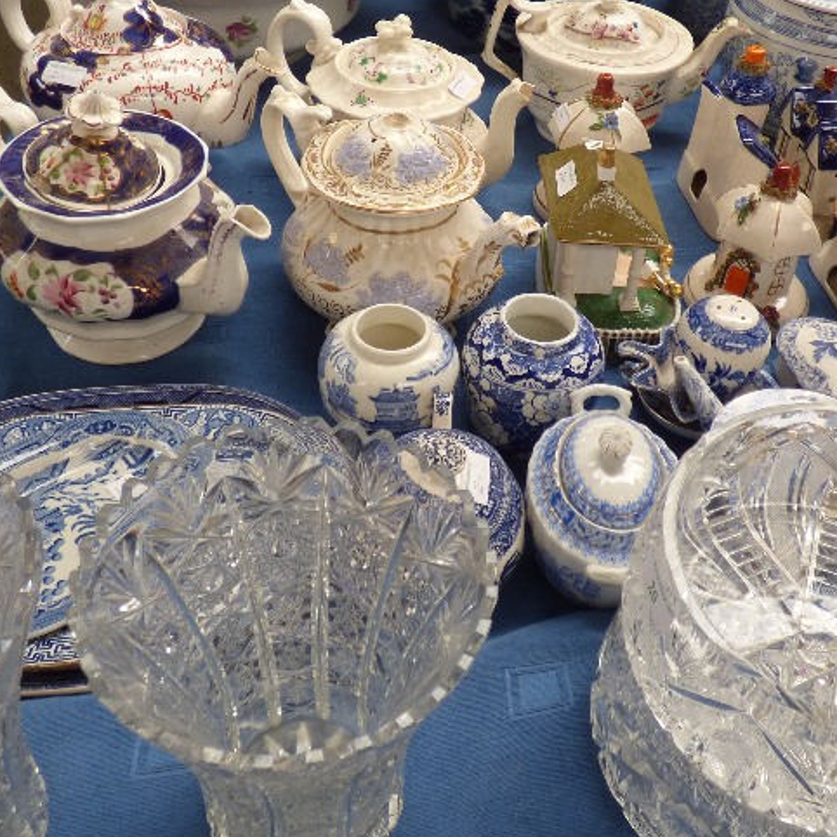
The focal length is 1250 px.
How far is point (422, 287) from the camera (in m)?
0.827
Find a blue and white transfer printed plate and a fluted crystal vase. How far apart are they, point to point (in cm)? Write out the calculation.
Blue and white transfer printed plate: pixel (91, 467), depth ~ 76.9 cm
Fluted crystal vase: pixel (287, 632), depth ~ 61.3 cm
Difference across the image ~ 16.1 cm
Depth difference = 76.9 - 61.3 = 15.6 cm
Total distance = sqrt(difference across the image**2 + depth difference**2) = sqrt(16.1**2 + 15.6**2) = 22.4 cm
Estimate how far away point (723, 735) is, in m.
0.551
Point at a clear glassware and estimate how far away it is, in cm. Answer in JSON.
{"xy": [829, 659], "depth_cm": 62.8}
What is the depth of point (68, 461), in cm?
77.2
